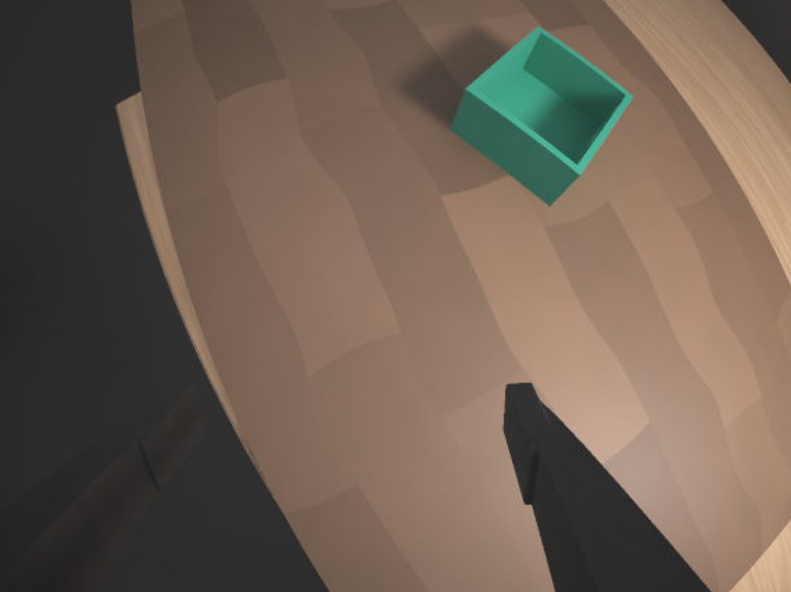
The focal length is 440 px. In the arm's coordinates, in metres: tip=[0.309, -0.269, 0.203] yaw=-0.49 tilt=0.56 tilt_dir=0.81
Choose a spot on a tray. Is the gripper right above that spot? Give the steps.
Tray: at (546, 106)
Spot straight below the gripper: (349, 408)
Offset right in the image ≈ 0.133 m
Offset up in the image ≈ 0.203 m
Image right, in the arm's axes = (cos(yaw), sin(yaw)) = (cos(-0.49), sin(-0.49)) = (0.882, -0.471)
Image up, in the arm's axes = (-sin(yaw), cos(yaw)) = (0.471, 0.882)
Move = offset right × image right + offset up × image up = 0.133 × (0.882, -0.471) + 0.203 × (0.471, 0.882) = (0.213, 0.116) m
Goal = tip + move = (0.309, -0.269) + (0.213, 0.116) = (0.522, -0.153) m
Length of the move = √(0.213² + 0.116²) = 0.243 m
Lined up (within 0.02 m)? 0.243 ≥ 0.02, so no
